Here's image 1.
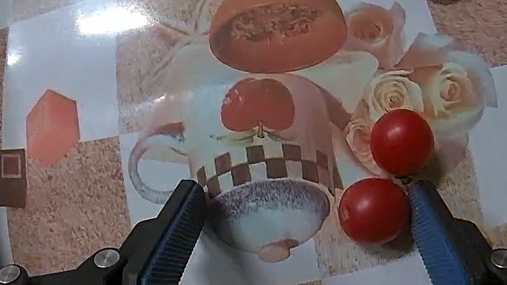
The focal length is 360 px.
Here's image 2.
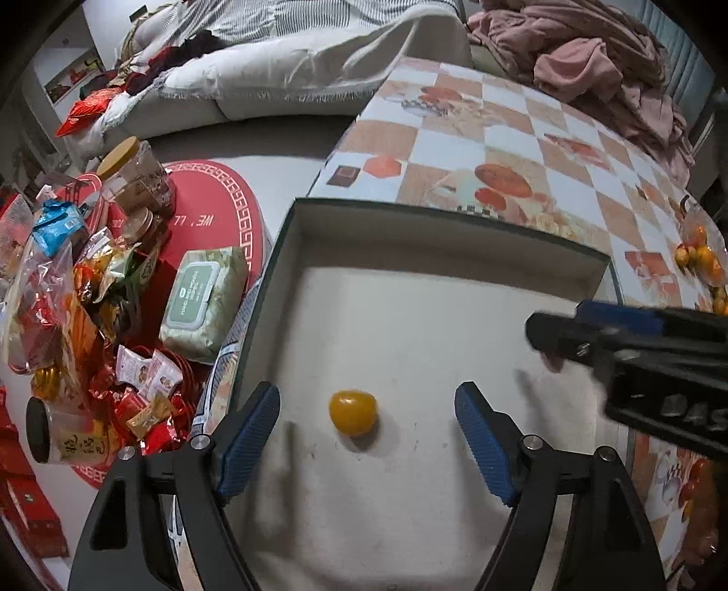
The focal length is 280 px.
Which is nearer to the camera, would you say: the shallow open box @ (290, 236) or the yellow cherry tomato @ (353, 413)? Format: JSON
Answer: {"value": "yellow cherry tomato"}
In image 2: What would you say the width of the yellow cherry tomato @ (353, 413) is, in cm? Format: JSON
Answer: {"value_cm": 2.1}
